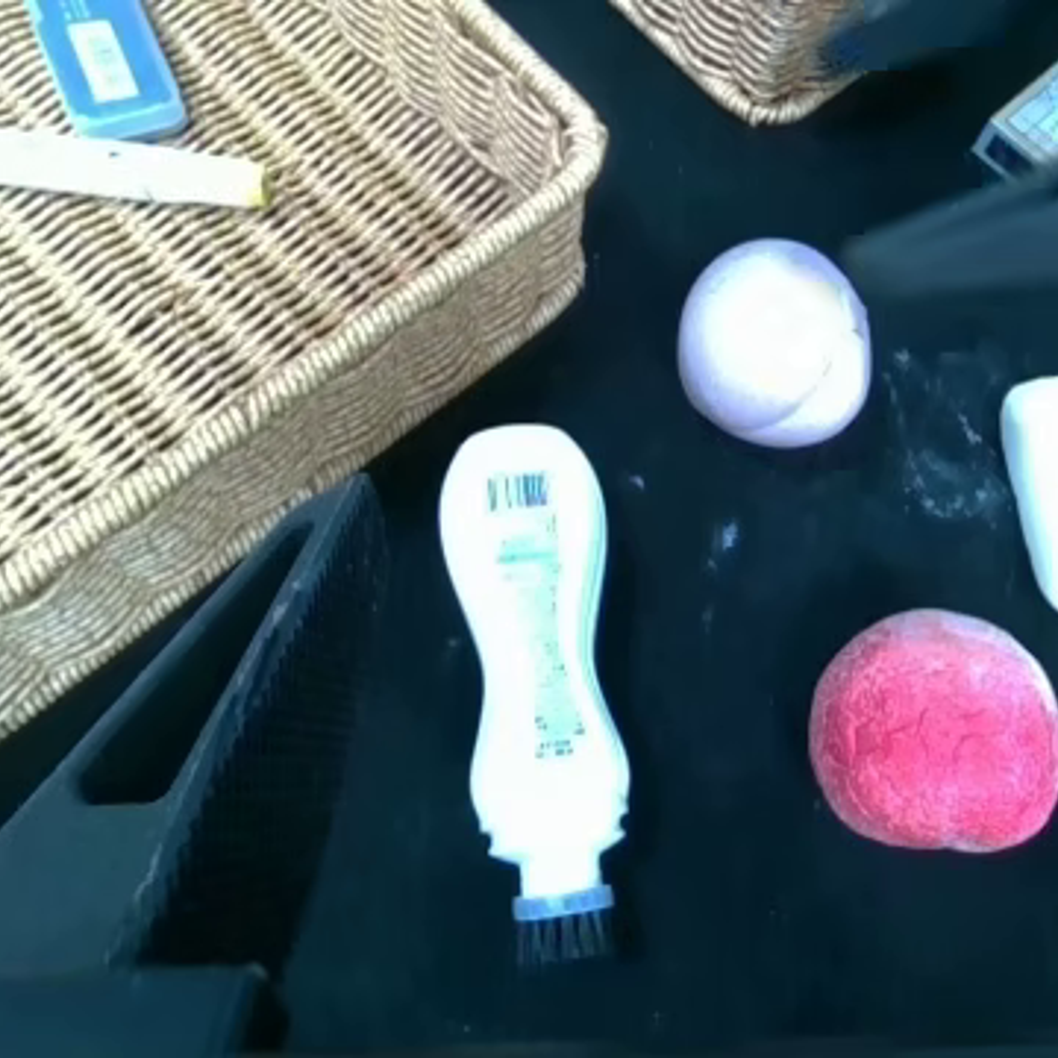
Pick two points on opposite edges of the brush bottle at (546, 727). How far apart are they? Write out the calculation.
True size ≈ 13.6 cm
Endpoints: (510, 428), (570, 916)
Size in the image = √((570 - 510)² + (916 - 428)²) = 492 px
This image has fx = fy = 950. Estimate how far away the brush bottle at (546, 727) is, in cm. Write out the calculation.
Depth = focal length × true size / size in the image = 950 × 13.6 / 492 = 26.3 cm
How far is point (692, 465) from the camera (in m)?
0.325
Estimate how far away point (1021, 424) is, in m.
0.333
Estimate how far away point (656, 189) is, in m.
0.365
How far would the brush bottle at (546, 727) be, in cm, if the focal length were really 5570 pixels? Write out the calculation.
Depth = focal length × true size / size in the image = 5570 × 13.6 / 492 = 154.0 cm
